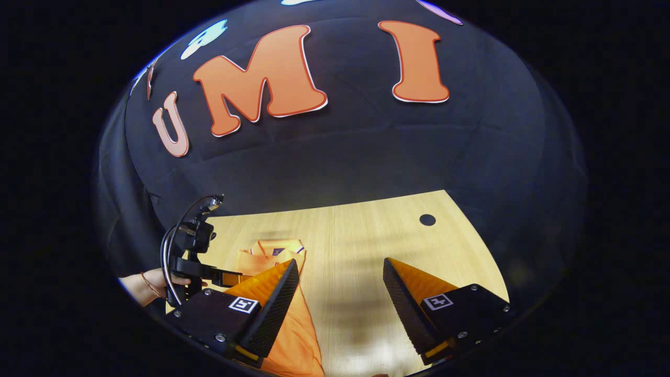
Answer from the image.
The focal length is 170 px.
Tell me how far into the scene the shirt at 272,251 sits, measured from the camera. 46.8 cm
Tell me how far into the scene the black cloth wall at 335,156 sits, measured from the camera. 46.2 cm
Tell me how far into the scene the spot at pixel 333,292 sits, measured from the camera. 32.9 cm
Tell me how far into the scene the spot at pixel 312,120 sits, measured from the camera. 37.8 cm
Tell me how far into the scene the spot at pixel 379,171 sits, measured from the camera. 49.8 cm
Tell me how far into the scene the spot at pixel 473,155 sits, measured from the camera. 41.8 cm
